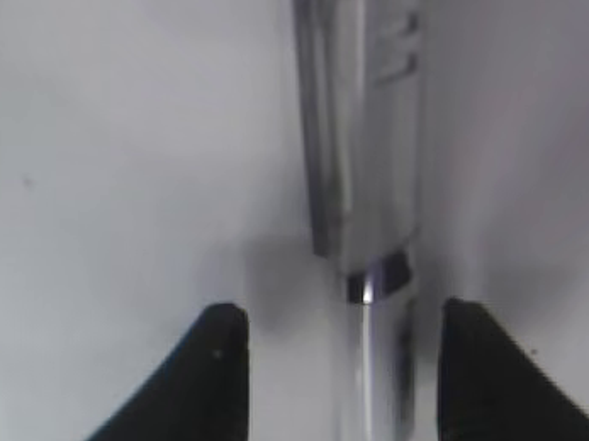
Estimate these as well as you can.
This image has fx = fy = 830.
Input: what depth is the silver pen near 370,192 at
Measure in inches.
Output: 4.1 inches
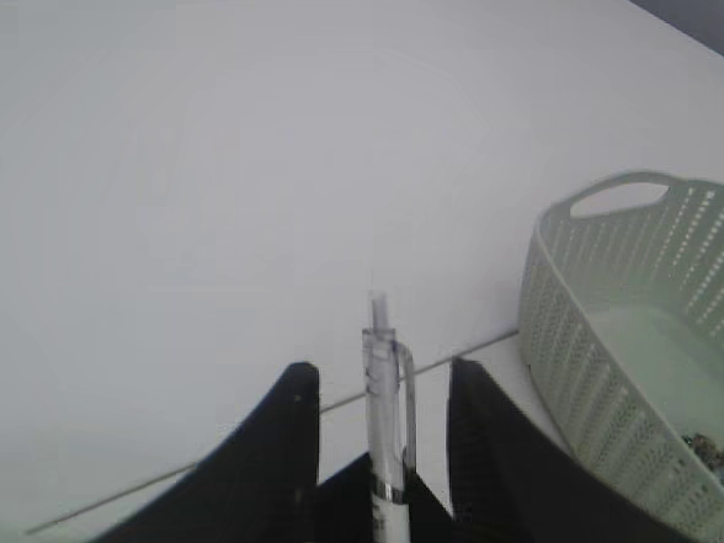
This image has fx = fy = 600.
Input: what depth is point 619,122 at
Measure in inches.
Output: 21.9 inches
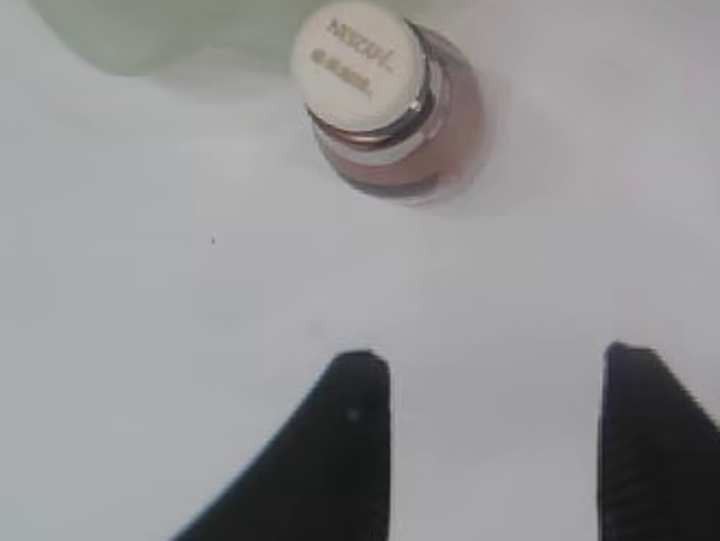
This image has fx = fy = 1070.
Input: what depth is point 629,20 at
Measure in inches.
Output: 16.0 inches
